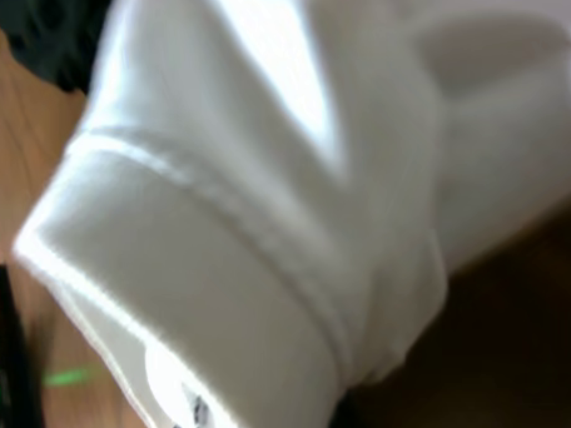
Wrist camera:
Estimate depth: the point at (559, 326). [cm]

10.6 cm.

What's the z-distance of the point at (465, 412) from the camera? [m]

0.120 m.

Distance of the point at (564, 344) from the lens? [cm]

10.5 cm.

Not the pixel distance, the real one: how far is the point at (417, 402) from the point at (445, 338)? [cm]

2.3 cm.

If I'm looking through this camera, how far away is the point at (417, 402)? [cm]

13.0 cm.

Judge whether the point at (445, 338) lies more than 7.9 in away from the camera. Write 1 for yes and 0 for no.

0

